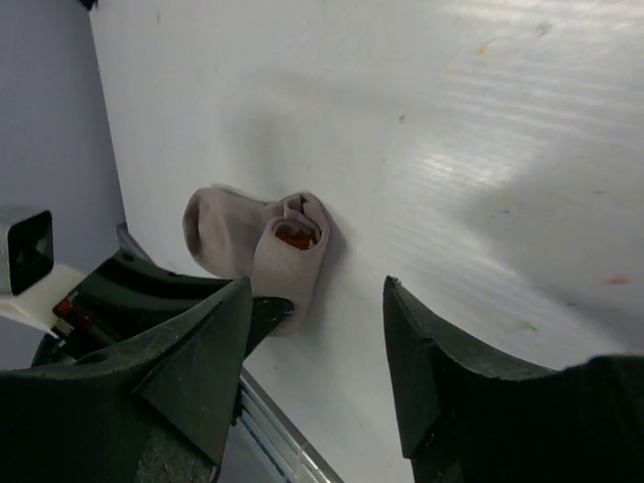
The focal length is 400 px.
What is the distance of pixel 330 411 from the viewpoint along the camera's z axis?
297 millimetres

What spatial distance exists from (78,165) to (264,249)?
1.590ft

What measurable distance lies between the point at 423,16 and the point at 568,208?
9.3 centimetres

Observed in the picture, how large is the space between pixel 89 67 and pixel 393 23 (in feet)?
1.736

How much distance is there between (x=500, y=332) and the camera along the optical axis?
0.169m

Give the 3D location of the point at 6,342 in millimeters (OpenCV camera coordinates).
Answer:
(-505, 161, 610)

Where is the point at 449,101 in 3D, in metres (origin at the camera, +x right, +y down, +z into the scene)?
(0.048, -0.056, 0.159)

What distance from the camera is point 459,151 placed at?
16.1 centimetres

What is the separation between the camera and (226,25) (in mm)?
263

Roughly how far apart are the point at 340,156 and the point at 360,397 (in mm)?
158

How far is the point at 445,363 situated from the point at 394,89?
0.452 feet

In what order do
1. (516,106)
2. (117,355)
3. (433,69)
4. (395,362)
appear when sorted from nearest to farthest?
(117,355) → (395,362) → (516,106) → (433,69)

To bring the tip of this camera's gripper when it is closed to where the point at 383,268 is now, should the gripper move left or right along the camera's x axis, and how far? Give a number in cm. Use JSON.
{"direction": "right", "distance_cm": 3.4}

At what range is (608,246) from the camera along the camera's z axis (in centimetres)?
13.0

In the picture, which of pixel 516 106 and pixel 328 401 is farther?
pixel 328 401

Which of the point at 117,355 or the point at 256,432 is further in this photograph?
the point at 256,432

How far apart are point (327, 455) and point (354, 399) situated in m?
0.086

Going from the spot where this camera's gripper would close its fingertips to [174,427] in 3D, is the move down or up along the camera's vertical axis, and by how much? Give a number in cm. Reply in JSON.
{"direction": "down", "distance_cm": 1.9}

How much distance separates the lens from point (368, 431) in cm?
26.6

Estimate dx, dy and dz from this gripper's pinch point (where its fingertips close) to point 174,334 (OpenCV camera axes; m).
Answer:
(-0.030, 0.003, -0.059)

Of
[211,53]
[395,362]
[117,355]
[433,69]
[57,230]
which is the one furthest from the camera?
[57,230]

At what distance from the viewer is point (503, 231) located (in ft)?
0.511

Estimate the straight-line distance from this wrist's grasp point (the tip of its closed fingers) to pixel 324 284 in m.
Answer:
0.109

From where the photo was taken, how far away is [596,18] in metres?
0.116

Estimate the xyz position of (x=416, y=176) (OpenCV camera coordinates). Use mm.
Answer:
(39, -29, 181)

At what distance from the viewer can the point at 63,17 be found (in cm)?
49.7

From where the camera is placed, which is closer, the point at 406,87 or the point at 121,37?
the point at 406,87
